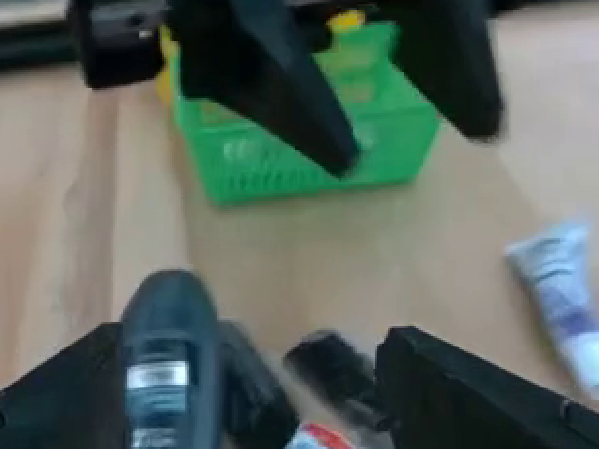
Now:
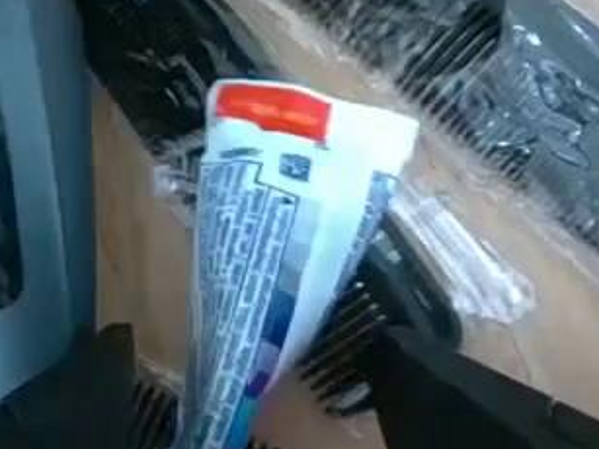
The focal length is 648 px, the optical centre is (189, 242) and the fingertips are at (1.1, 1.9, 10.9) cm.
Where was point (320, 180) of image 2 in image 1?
out of view
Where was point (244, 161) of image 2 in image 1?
[305, 448]
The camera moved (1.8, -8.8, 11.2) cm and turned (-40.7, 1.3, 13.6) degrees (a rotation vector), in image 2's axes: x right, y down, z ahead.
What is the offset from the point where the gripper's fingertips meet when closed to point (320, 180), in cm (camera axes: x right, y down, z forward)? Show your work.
Match in image 1: out of view, so can't triangulate
Estimated depth ≈ 9.8 cm
Right of the camera = (x - centre x) × depth / focal length = (320 - 189) × 9.8 / 648 = 2.0 cm
Down from the camera = (y - centre y) × depth / focal length = (180 - 242) × 9.8 / 648 = -0.9 cm
Offset = (right, down, depth) - fingertips = (2.0, -0.9, 9.8) - (1.1, 1.9, 10.9) = (0.9, -2.8, -1.1) cm
Between the fingers? no
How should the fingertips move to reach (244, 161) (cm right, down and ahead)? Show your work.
Match in image 1: (305, 448)
Lens distortion: small
With the camera's turn undone = (305, 448) rotated by (40.7, -1.3, -13.6) degrees = (284, -64)
Shift in y = -64 - 161 = -225 px
Pixels from centre = -64 - 242 = -306 px
Depth = (focal length × move down - pixels from centre × move ahead) / shift = (648 × (-8.8) - (-306) × 11.2) / (-225) = (-5702.4 - (-3427.2)) / (-225) = -2275.2 / (-225) = 10.1 cm
Right of the camera = (x - centre x) × depth / focal length = (244 - 189) × 10.1 / 648 = 0.9 cm
Down from the camera = (y - centre y) × depth / focal length = (161 - 242) × 10.1 / 648 = -1.3 cm
Offset = (right, down, depth) - fingertips = (0.9, -1.3, 10.1) - (1.1, 1.9, 10.9) = (-0.2, -3.2, -0.8) cm
Between the fingers? no
